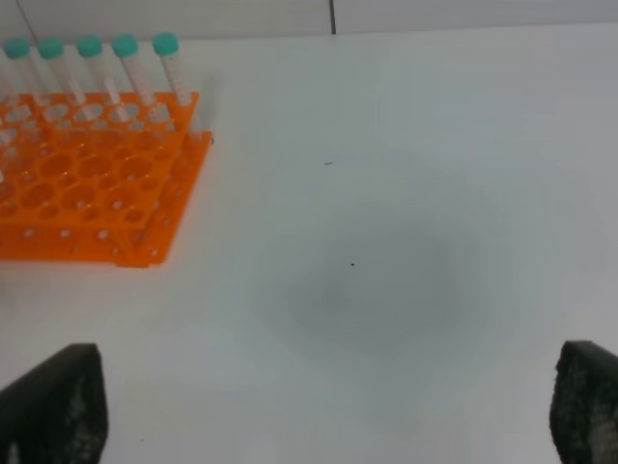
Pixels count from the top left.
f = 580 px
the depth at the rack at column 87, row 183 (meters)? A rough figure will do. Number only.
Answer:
0.49
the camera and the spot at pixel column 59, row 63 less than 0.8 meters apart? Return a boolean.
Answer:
true
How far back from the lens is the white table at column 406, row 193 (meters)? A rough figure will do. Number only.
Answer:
0.51
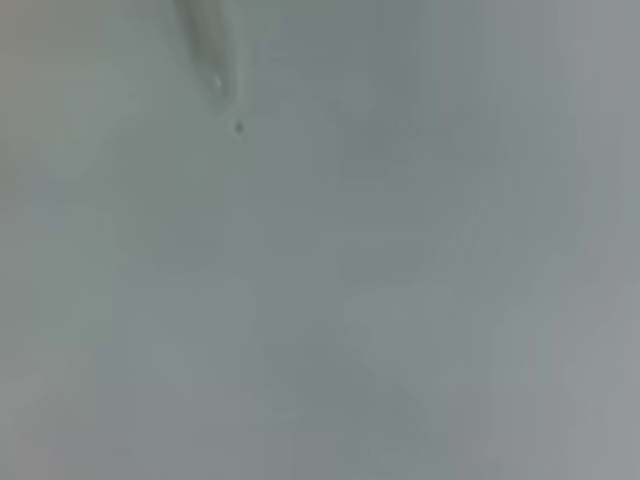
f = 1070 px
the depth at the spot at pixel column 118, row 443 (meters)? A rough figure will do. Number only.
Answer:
0.39
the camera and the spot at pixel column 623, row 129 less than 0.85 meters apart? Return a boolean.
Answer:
true
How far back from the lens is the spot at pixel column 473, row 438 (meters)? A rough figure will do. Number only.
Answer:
0.39
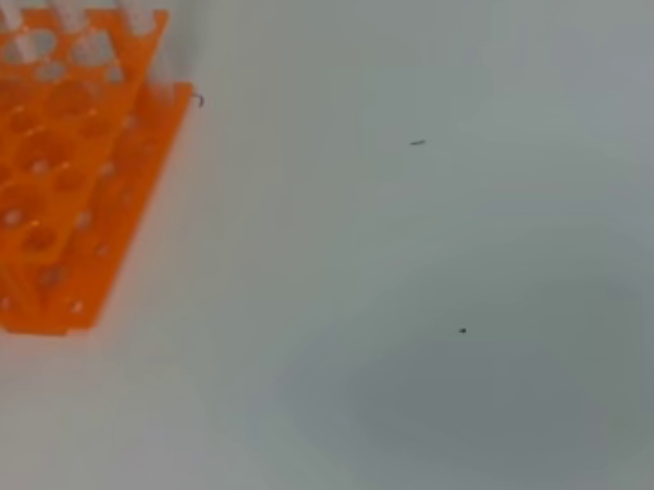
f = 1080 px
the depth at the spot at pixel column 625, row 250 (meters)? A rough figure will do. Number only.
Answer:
0.48
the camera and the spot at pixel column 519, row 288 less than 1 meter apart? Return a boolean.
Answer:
true
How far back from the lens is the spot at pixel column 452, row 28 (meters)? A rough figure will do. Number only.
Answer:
0.61
